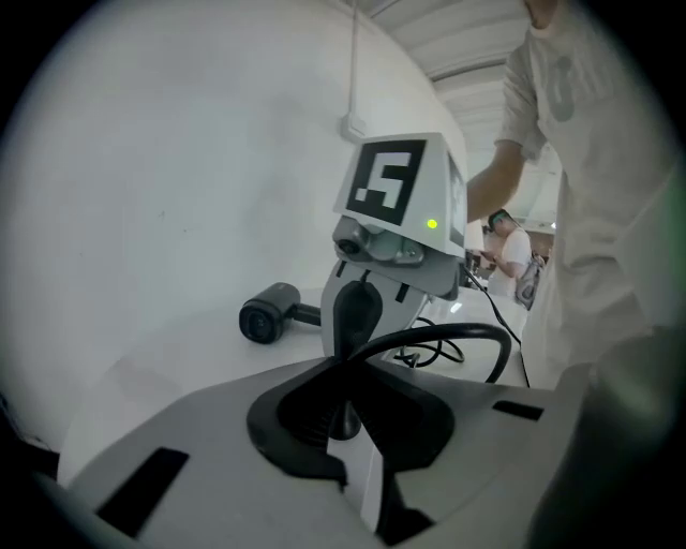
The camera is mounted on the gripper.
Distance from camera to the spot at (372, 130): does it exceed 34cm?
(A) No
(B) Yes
B
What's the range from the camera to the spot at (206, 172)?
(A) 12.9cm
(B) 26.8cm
B
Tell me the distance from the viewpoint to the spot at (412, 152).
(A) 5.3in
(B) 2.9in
B
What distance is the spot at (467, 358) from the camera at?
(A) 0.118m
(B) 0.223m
B
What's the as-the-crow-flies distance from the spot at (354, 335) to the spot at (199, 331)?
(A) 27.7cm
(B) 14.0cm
A
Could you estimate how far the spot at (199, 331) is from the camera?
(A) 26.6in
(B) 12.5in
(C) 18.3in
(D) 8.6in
D
